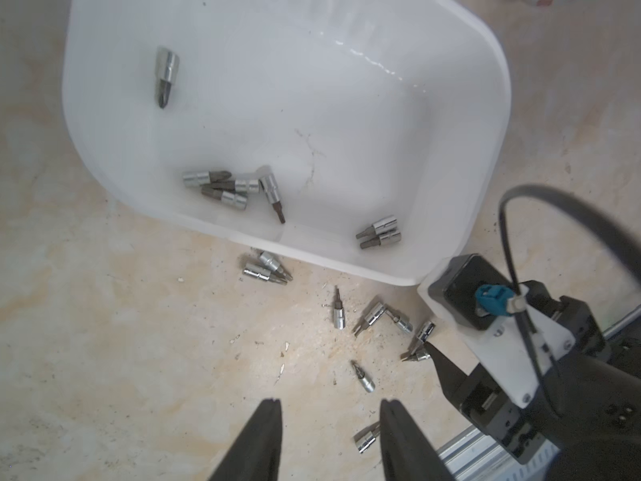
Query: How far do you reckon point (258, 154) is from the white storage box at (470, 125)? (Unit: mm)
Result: 160 mm
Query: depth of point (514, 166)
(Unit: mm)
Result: 274 mm
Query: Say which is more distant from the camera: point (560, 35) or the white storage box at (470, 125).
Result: Point (560, 35)
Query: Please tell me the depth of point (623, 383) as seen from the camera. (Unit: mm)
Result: 134 mm
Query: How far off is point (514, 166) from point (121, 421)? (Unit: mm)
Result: 419 mm
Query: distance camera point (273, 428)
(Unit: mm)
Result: 72 mm
